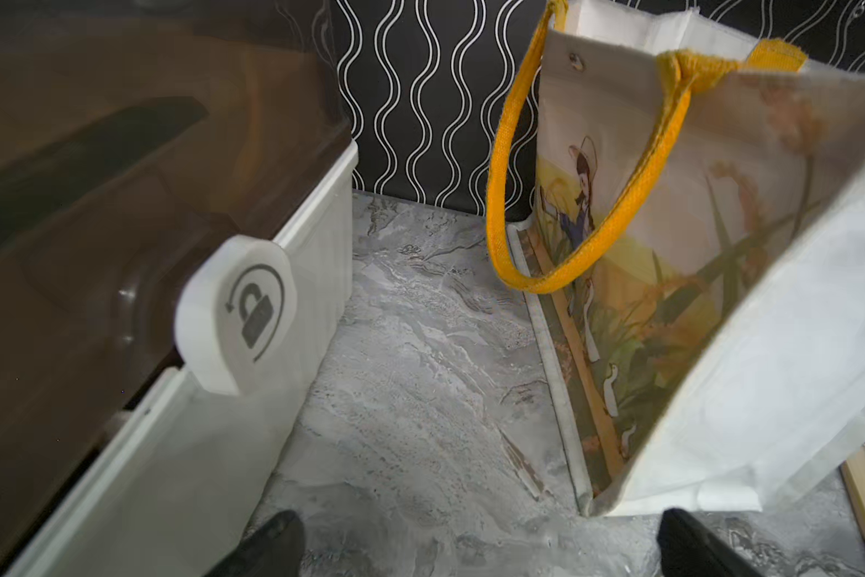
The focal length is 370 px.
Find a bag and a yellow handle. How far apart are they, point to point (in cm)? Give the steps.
Bag: at (771, 274), depth ≈ 13.6 cm
Yellow handle: at (690, 72), depth ≈ 14.9 cm
Gap across the image ≈ 8.1 cm
Depth gap = 14.9 - 13.6 = 1.3 cm
Total distance = sqrt(gap across the image^2 + depth gap^2) = sqrt(8.1^2 + 1.3^2) = 8.2 cm
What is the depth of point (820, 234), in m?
0.12
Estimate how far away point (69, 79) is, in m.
0.09
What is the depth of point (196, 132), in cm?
12.7
